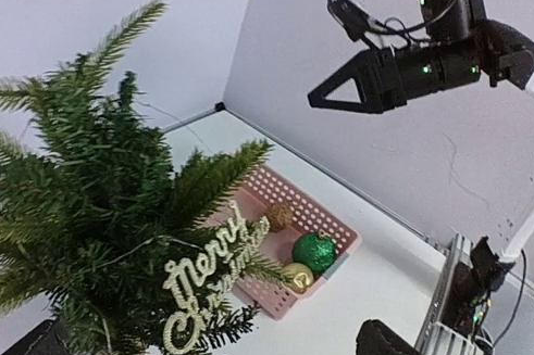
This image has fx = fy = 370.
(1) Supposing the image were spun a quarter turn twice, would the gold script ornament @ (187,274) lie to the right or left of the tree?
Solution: left
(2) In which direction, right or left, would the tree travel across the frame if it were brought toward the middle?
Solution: right
